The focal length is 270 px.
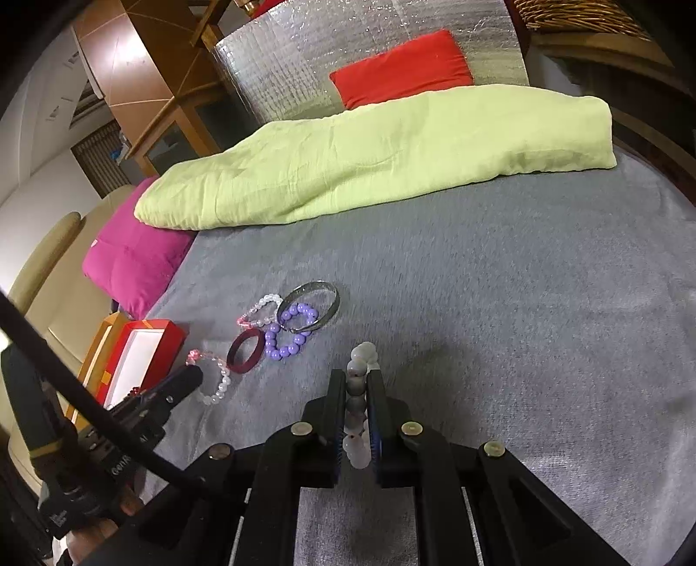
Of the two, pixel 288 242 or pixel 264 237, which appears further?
pixel 264 237

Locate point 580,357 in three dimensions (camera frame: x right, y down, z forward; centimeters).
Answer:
(14.6, 3.2, 12.3)

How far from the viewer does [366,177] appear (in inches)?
12.80

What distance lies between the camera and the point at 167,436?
0.215m

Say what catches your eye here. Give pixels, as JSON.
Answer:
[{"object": "white beaded bracelet", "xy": [363, 355]}]

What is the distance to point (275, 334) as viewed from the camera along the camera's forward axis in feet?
0.804

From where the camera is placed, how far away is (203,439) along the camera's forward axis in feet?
0.646

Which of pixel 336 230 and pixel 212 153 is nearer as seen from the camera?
pixel 336 230

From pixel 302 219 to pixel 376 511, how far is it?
373 millimetres

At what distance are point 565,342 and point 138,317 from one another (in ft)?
2.182

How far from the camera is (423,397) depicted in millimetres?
155

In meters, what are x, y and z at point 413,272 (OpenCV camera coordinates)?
(0.052, -0.030, 0.226)

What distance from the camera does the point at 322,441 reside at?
7.1 centimetres

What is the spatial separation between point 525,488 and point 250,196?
0.431 meters

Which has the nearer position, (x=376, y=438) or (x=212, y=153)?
(x=376, y=438)

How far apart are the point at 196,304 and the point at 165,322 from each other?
0.067 m

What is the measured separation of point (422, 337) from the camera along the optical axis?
0.596 feet

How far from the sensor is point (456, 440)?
129 mm
